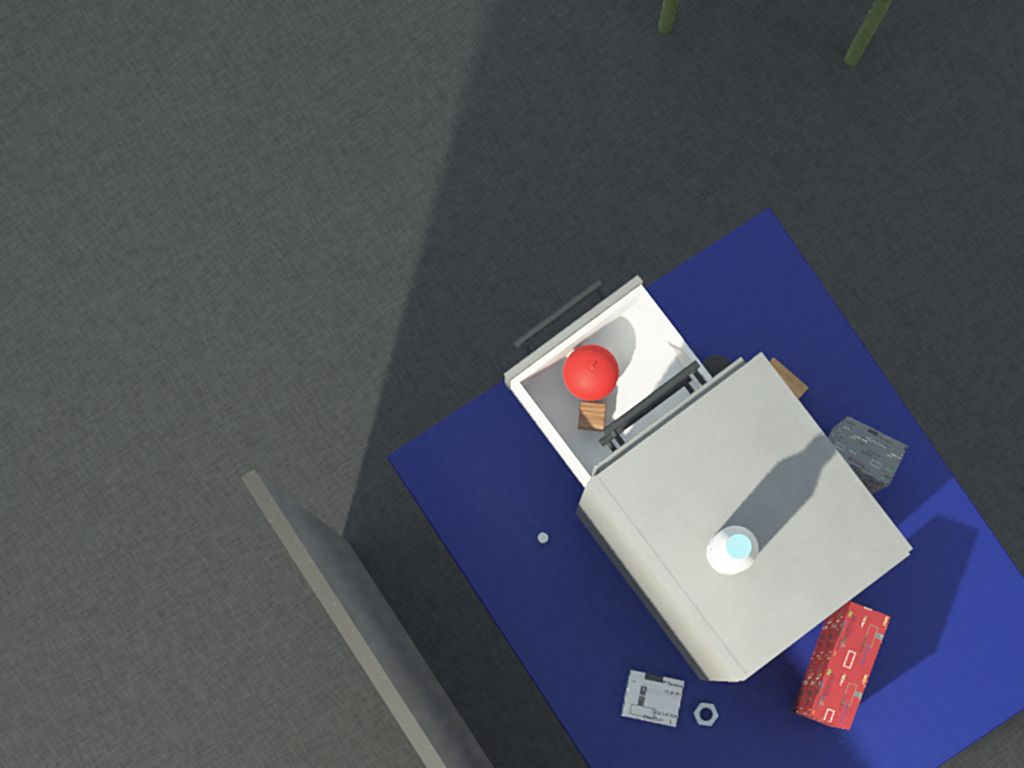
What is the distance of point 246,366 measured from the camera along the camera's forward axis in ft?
13.852

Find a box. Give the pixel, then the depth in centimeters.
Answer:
(867, 452), 310.8 centimeters

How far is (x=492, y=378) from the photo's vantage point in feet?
13.838

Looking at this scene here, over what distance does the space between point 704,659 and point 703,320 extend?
0.609 meters

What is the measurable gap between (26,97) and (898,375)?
1.824 m

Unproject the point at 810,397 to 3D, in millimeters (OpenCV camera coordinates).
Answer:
(457, 21, 3278)

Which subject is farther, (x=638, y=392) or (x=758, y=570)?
(x=638, y=392)

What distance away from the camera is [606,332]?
10.303ft

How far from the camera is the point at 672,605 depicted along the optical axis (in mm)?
2798

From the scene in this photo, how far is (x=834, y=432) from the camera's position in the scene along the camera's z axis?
3203mm

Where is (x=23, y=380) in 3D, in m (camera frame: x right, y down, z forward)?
(-0.962, -0.007, 4.219)

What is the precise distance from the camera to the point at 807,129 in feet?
14.054

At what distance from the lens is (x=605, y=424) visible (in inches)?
122.92

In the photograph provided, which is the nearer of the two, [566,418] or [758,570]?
[758,570]

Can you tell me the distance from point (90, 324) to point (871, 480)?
176.8cm

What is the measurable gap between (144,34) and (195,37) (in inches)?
4.06

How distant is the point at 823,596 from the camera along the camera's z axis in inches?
106.13

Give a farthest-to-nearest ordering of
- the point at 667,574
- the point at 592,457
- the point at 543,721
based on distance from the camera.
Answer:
1. the point at 543,721
2. the point at 592,457
3. the point at 667,574
